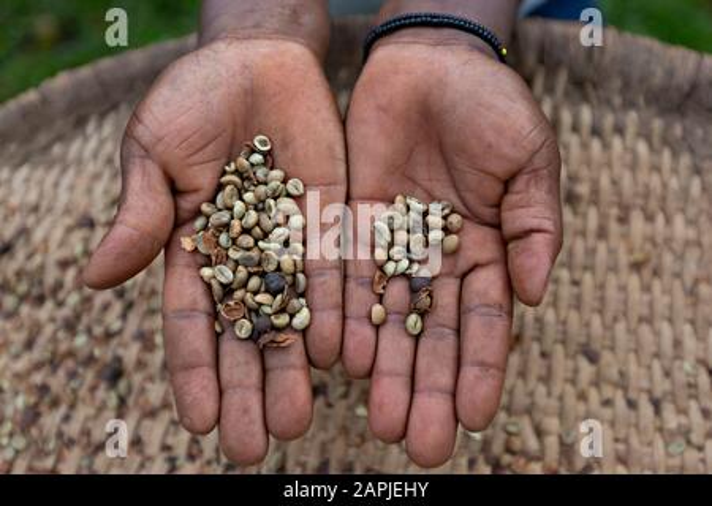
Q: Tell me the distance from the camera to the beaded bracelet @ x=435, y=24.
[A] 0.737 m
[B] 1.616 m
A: A
